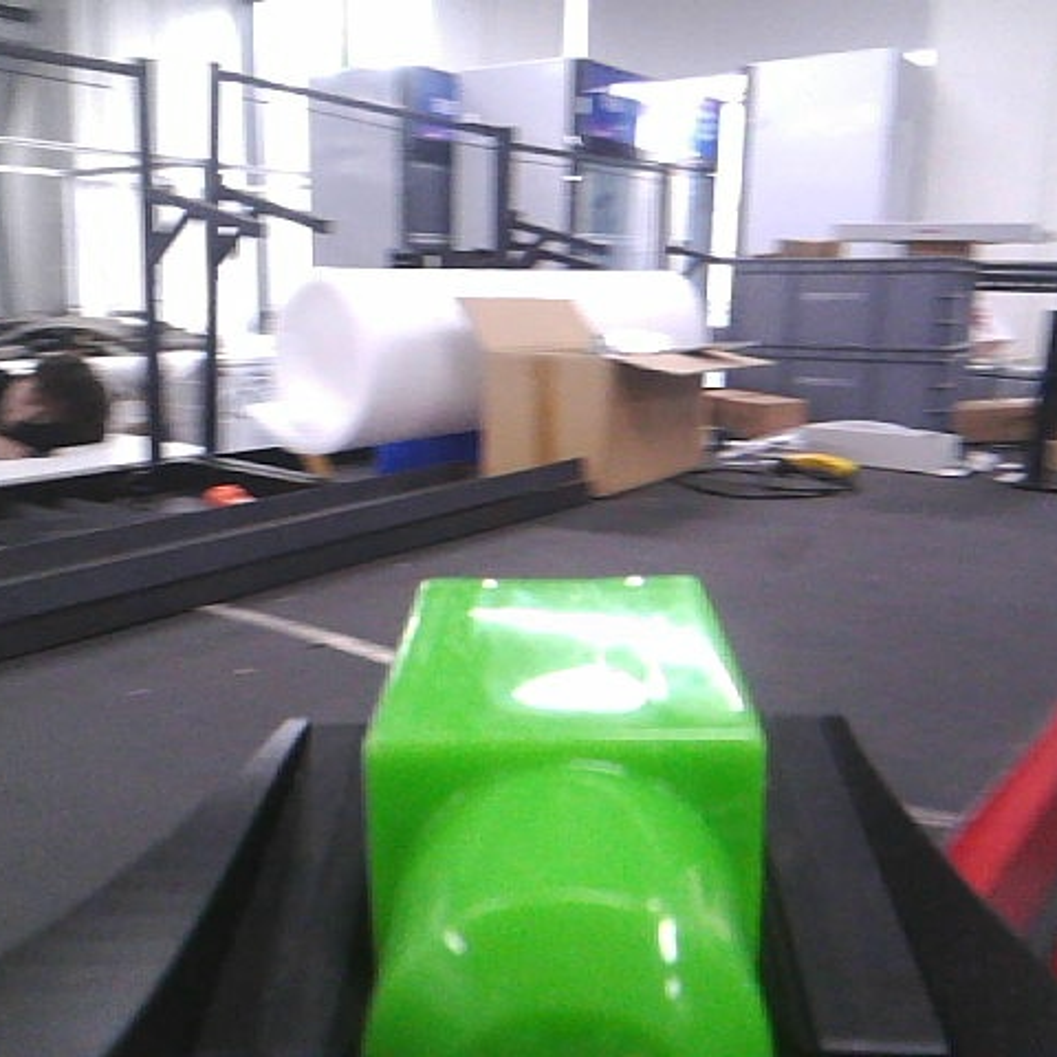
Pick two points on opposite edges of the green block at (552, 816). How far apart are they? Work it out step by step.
True size ≈ 3.4 cm
Edge pixels: (368, 816), (763, 816)
Size in pixels = 763 - 368 = 395 px
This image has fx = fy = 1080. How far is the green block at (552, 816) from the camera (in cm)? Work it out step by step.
Distance = focal length · true size / size in pixels = 1080 · 3.4 / 395 = 9.3 cm
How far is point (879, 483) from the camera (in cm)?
201.5
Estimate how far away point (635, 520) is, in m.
1.712
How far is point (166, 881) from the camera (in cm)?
9.2
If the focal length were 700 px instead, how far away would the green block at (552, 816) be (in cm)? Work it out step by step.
Distance = focal length · true size / size in pixels = 700 · 3.4 / 395 = 6.0 cm
